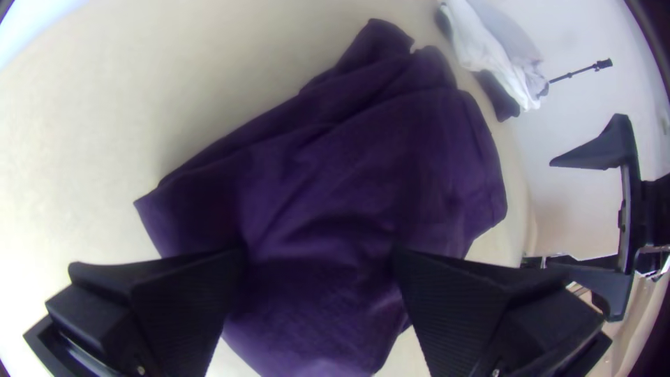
What is the depth value of point column 193, row 278? [cm] Leave out the unit. 6.1
If I'm looking through this camera, how far away is point column 478, row 104? [cm] Leave out the unit. 34.5
Which is nearer to the camera, would you say: point column 375, row 84 or point column 503, row 225? point column 375, row 84
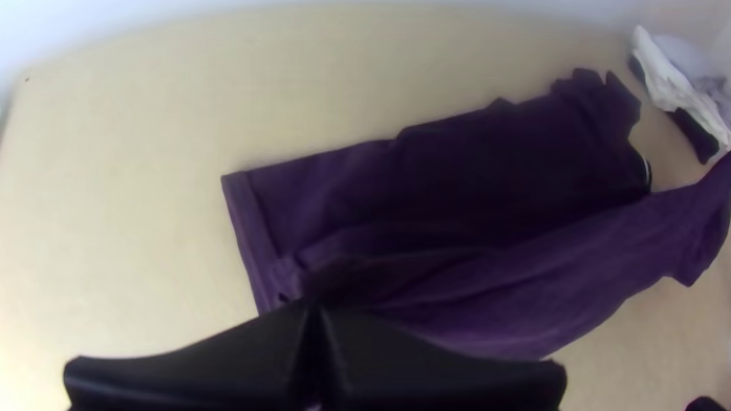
What is the depth value of point column 21, row 99? [cm] Leave out the unit. 25.5
If I'm looking through this camera, how far away is point column 201, row 194? [cm] Leave out the unit. 25.0
Which is nearer to the camera, would you say: point column 70, row 226 or point column 136, row 65? point column 70, row 226
